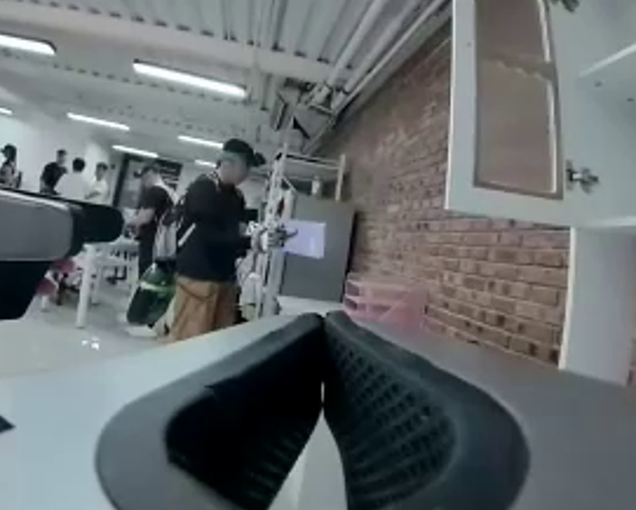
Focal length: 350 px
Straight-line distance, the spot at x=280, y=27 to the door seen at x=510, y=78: 3.15 m.
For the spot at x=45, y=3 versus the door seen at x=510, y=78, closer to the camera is the door seen at x=510, y=78.
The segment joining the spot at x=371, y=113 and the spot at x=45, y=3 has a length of 4.20 m.
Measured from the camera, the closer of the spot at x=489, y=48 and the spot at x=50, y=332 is the spot at x=489, y=48.
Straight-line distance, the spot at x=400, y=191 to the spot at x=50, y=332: 3.21 m.
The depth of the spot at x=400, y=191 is 2.44 m.
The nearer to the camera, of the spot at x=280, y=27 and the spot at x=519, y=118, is the spot at x=519, y=118.
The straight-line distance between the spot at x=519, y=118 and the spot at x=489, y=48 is 0.16 m.
